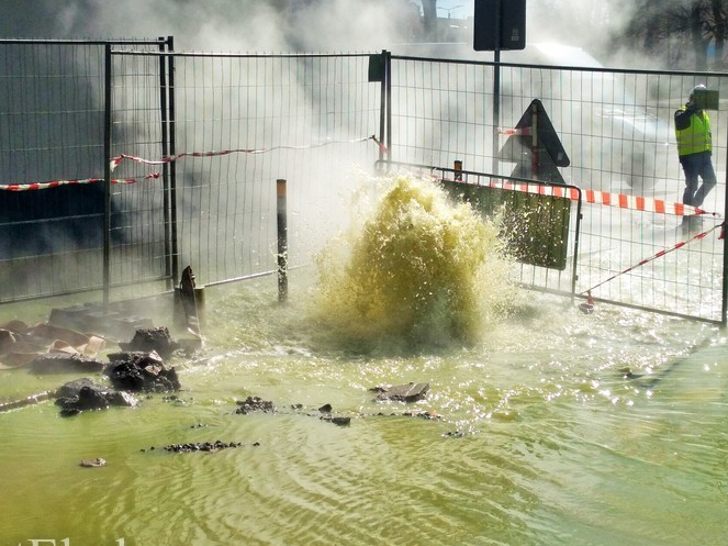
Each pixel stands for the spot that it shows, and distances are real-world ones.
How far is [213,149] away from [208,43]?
6.08 ft

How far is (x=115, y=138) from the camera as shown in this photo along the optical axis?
38.0 feet

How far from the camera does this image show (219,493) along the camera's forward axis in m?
5.19

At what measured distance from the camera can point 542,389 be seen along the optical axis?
689 cm

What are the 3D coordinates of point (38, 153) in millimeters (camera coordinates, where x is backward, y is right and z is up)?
(-10964, -3372, 1242)

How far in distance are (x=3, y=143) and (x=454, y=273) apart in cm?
547

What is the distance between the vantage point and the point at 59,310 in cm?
839

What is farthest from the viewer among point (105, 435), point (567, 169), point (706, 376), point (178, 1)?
point (567, 169)

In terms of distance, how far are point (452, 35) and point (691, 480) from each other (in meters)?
39.5

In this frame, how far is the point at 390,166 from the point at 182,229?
2611 mm

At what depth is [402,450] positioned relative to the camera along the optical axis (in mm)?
5805

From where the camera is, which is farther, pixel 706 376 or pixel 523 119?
pixel 523 119

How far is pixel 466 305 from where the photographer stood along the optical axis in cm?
822

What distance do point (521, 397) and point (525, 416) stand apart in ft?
1.27

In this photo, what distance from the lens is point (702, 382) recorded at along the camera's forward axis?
710 cm

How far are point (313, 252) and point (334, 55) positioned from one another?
1902mm

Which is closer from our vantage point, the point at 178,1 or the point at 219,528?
the point at 219,528

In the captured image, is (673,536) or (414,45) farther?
(414,45)

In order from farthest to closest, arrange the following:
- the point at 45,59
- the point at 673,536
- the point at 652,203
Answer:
the point at 45,59 > the point at 652,203 > the point at 673,536

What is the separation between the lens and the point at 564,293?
917 cm

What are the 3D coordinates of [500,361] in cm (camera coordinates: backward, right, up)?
(-756, 97, -63)

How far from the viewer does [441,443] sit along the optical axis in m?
5.93

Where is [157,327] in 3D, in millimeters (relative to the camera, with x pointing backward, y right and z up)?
(-7809, -1524, -405)
